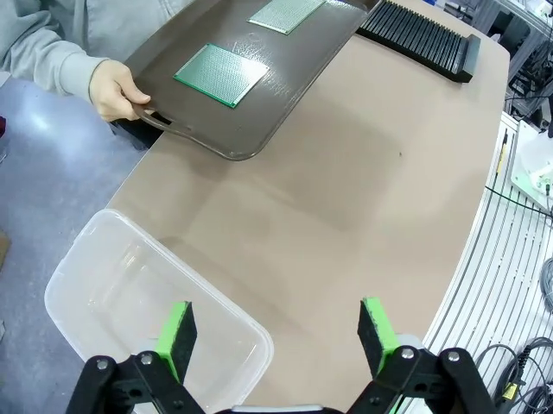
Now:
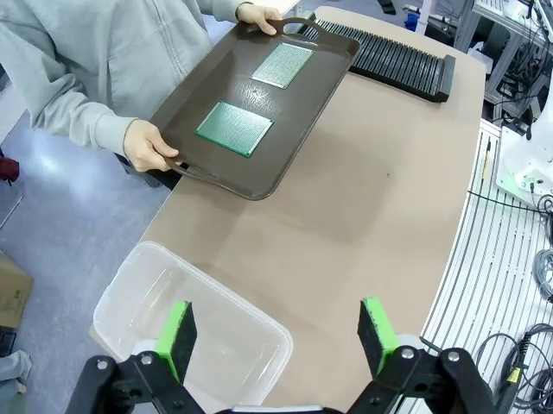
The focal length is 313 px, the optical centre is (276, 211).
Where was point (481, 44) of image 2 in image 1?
[498, 36]
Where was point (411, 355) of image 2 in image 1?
on the gripper
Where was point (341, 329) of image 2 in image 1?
[331, 330]
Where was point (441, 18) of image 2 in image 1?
[458, 7]
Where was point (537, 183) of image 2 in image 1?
[551, 185]
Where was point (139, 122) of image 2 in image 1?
[110, 62]
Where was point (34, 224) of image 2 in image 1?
[16, 184]
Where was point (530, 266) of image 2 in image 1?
[537, 274]
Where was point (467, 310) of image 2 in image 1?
[469, 317]
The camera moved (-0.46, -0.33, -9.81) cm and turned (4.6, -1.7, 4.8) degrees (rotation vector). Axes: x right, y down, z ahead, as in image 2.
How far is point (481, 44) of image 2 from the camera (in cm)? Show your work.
Same point in image 1: (498, 36)
Lens distortion: too large to triangulate
Depth ≈ 164.7 cm
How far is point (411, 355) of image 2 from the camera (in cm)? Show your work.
Same point in image 1: it moves with the camera, so can't triangulate
Depth ≈ 9.3 cm
